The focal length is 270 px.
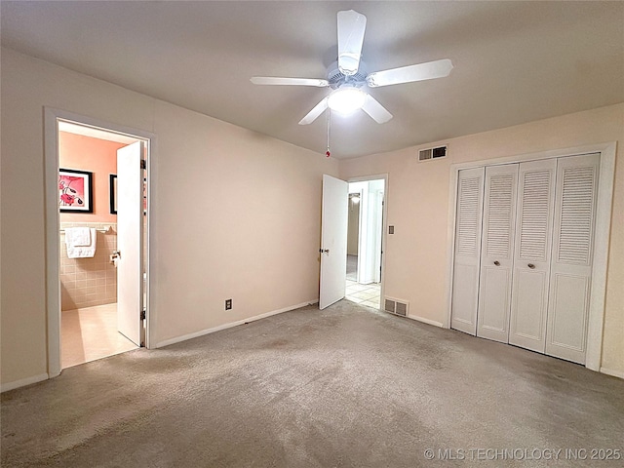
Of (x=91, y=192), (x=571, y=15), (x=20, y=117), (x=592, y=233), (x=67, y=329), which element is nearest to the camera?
(x=571, y=15)

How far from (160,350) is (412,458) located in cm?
238

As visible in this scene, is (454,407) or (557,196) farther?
(557,196)

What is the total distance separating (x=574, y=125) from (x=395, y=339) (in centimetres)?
283

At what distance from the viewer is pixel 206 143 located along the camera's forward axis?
300 cm

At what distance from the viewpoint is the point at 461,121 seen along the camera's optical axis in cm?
289

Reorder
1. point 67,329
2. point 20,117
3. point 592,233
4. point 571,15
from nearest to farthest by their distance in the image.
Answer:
point 571,15 < point 20,117 < point 592,233 < point 67,329

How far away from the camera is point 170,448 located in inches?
60.8

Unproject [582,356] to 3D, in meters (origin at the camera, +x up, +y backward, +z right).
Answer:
(-1.19, -2.62, 2.62)

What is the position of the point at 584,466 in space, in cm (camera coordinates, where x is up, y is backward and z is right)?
(-129, -150, 151)

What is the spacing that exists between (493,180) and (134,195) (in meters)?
4.00

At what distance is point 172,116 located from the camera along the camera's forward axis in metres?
2.73

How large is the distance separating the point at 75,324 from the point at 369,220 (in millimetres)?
5260

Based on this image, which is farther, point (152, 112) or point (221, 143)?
point (221, 143)

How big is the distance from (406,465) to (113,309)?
4.18 meters

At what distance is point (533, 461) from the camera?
1537 mm

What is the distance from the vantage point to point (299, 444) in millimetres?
1607

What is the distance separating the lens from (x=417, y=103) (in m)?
2.50

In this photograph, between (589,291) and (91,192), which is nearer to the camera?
(589,291)

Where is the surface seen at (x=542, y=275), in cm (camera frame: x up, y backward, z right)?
(-44, -286, 243)

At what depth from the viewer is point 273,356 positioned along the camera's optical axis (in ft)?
8.75

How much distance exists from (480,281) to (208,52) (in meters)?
3.61

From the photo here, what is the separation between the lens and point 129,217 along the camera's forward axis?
287cm
